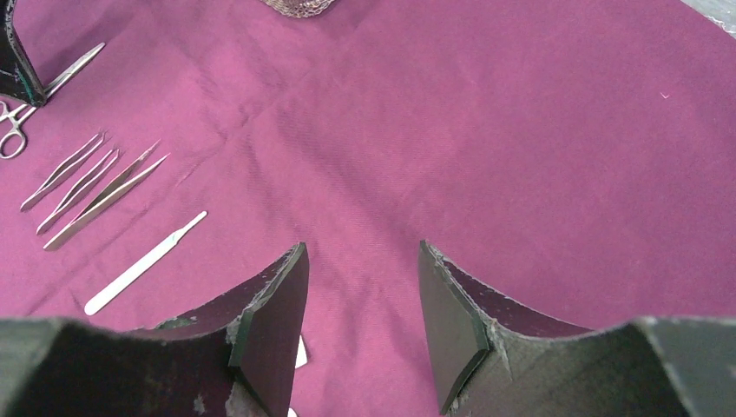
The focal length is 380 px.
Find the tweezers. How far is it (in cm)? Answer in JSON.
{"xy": [72, 162], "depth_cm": 33.0}
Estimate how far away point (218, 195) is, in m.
0.30
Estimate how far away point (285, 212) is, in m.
0.29
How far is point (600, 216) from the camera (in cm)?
25.0
